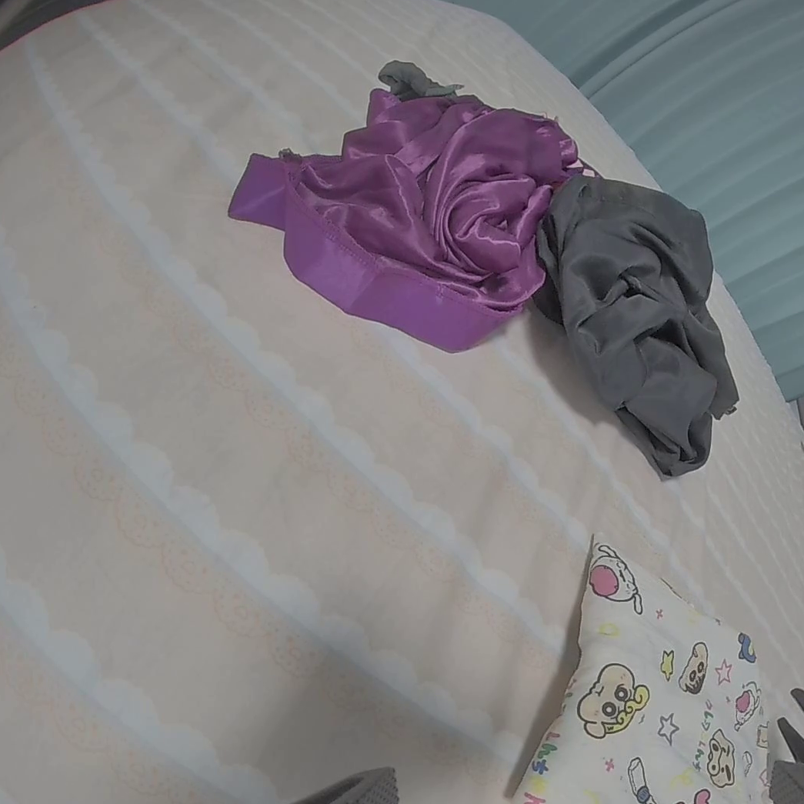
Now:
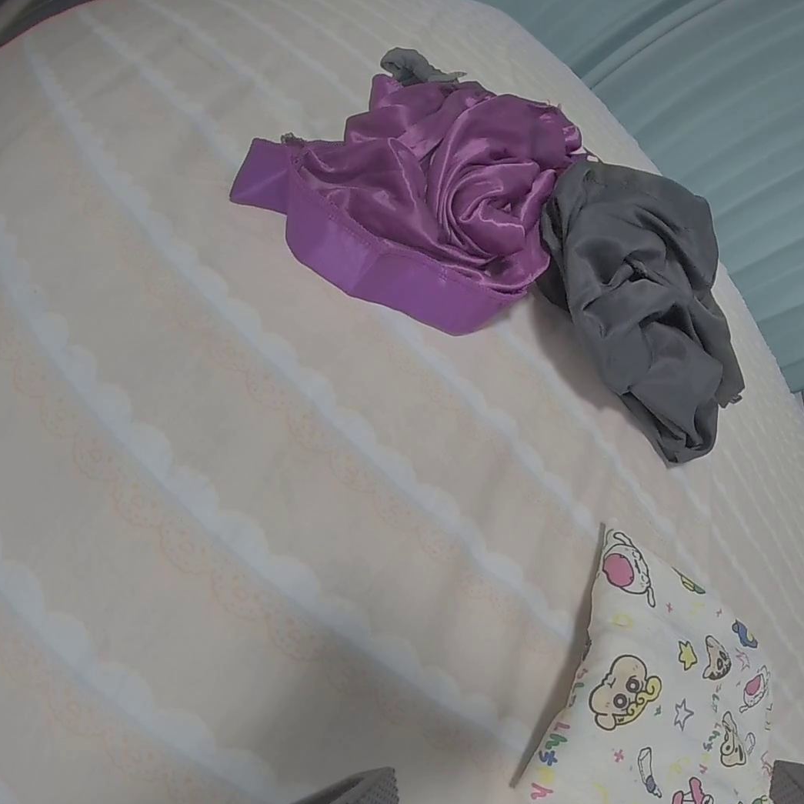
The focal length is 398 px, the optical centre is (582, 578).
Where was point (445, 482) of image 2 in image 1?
[441, 499]
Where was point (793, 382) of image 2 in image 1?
[788, 391]
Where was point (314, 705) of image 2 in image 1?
[313, 720]
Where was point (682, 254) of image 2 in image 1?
[676, 269]
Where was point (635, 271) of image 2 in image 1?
[630, 287]
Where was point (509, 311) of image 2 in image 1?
[505, 328]
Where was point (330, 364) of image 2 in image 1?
[328, 383]
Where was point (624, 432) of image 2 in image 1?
[618, 446]
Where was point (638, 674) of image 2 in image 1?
[626, 682]
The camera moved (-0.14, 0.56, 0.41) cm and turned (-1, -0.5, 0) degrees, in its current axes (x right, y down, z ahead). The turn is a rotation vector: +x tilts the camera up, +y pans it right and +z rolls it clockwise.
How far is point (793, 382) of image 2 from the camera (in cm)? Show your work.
Same point in image 1: (788, 391)
Lens distortion: too large to triangulate
Depth ≈ 143.5 cm
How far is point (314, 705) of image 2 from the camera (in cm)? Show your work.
Same point in image 1: (313, 720)
Lens distortion: too large to triangulate
Depth ≈ 14.5 cm
